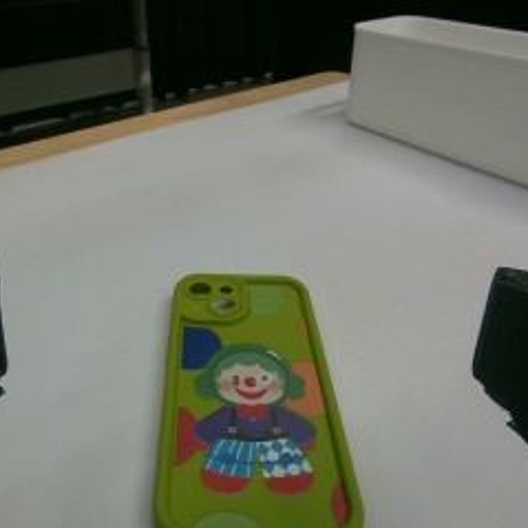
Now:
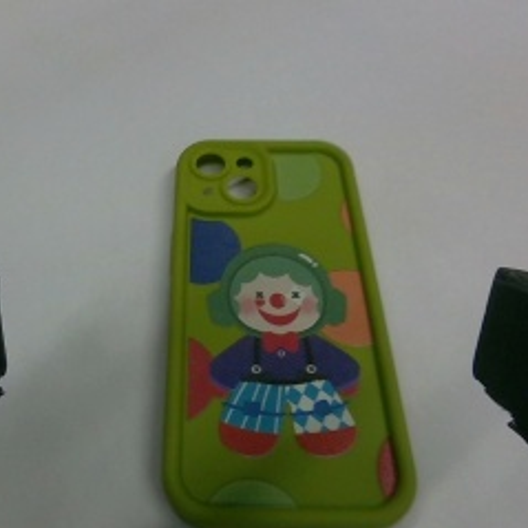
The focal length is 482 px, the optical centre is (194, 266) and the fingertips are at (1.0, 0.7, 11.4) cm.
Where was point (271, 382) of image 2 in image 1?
[244, 439]
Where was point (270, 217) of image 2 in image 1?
[245, 325]
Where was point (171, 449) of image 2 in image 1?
[161, 487]
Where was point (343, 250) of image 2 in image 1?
[301, 348]
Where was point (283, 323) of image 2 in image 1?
[254, 398]
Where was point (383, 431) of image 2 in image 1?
[336, 477]
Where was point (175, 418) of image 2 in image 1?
[165, 464]
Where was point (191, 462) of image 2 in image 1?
[177, 498]
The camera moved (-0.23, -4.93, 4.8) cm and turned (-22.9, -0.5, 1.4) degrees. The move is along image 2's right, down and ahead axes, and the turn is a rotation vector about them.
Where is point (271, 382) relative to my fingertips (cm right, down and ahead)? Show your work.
In image 1: (244, 439)
Lens distortion: small
Corrected for the turn = (244, 439) rotated by (22.9, 0.5, -1.4) degrees = (247, 238)
Disparity in y = 238 − 382 = -144 px
Pixels from centre = 238 − 266 = -28 px
Depth = (focal length × move down − pixels from centre × move ahead) ÷ disparity = (482 × (-4.93) − (-28) × 4.8) ÷ (-144) = (-2376.26 − (-134.4)) ÷ (-144) = -2241.86 ÷ (-144) = 15.6 cm
Right of the camera = (x − centre x) × depth ÷ focal length = (271 − 194) × 15.6 ÷ 482 = 2.5 cm
Down from the camera = (y − centre y) × depth ÷ focal length = (382 − 266) × 15.6 ÷ 482 = 3.8 cm
Offset = (right, down, depth) − fingertips = (2.5, 3.8, 15.6) − (1.0, 0.7, 11.4) = (1.5, 3.1, 4.2) cm
Would the fingertips close on that exact spot? no
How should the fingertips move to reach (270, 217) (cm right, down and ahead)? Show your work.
In image 1: (245, 325)
Lens distortion: small
Corrected for the turn = (245, 325) rotated by (22.9, 0.5, -1.4) degrees = (250, 127)
Disparity in y = 127 − 217 = -90 px
Pixels from centre = 127 − 266 = -139 px
Depth = (focal length × move down − pixels from centre × move ahead) ÷ disparity = (482 × (-4.93) − (-139) × 4.8) ÷ (-90) = (-2376.26 − (-667.2)) ÷ (-90) = -1709.06 ÷ (-90) = 19.0 cm
Right of the camera = (x − centre x) × depth ÷ focal length = (270 − 194) × 19.0 ÷ 482 = 3.0 cm
Down from the camera = (y − centre y) × depth ÷ focal length = (217 − 266) × 19.0 ÷ 482 = -1.9 cm
Offset = (right, down, depth) − fingertips = (3.0, -1.9, 19.0) − (1.0, 0.7, 11.4) = (2.0, -2.6, 7.6) cm
Would the fingertips close on that exact spot? no
